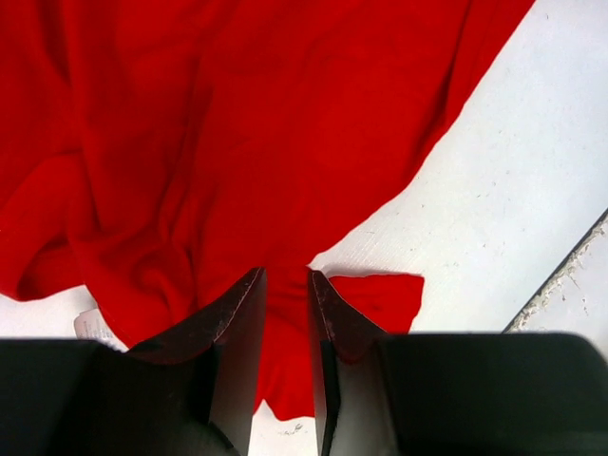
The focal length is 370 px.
### Someone wants to drag the red cloth @ column 191, row 142 to the small white label @ column 89, row 323. Do they drag it right or left in the picture?
Left.

### Say whether the red cloth @ column 191, row 142 appears up or down from the small white label @ column 89, row 323 in the image.
Up.

### Does a 9 inches forward stroke of the gripper carry the fingertips past the red cloth @ column 191, row 142? True or false?
True.

